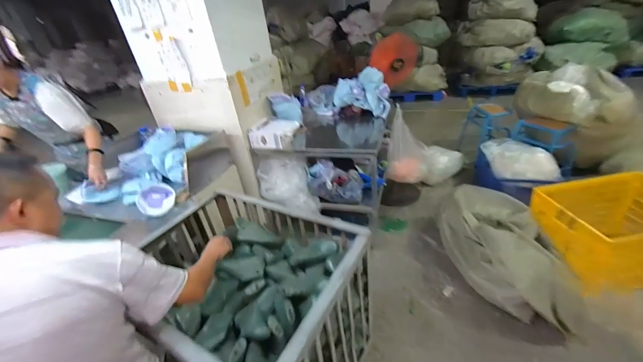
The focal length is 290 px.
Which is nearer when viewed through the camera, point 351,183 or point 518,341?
point 518,341

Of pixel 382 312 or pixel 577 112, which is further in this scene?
pixel 577 112

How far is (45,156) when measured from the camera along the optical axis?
6.227 ft

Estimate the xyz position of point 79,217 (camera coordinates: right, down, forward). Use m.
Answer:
(-1.195, 0.179, 1.409)

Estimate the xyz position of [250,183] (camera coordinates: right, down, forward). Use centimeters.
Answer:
(-49.3, 1.9, 197.2)

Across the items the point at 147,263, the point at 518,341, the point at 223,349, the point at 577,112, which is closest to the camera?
the point at 147,263

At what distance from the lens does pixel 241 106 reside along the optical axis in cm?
172.8

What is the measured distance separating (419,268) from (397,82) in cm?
151.2

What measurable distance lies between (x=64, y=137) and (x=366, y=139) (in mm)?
1920

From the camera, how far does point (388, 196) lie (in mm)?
2576

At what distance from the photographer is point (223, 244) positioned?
1.144 metres

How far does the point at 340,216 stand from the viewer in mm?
2009

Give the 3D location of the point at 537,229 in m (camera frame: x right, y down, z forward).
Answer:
(1.165, 0.262, 1.535)

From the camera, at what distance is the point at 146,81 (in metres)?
1.800

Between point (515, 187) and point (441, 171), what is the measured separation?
1.994 feet

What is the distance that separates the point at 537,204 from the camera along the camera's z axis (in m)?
1.669

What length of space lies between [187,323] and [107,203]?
0.939 metres

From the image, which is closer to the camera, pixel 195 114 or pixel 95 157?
pixel 95 157

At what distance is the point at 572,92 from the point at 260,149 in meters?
2.237

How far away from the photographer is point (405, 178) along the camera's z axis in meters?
2.323

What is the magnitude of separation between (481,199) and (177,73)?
2001 millimetres

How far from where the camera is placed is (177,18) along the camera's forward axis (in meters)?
1.516

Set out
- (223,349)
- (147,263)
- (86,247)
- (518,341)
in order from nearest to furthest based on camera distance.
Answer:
(86,247), (147,263), (223,349), (518,341)
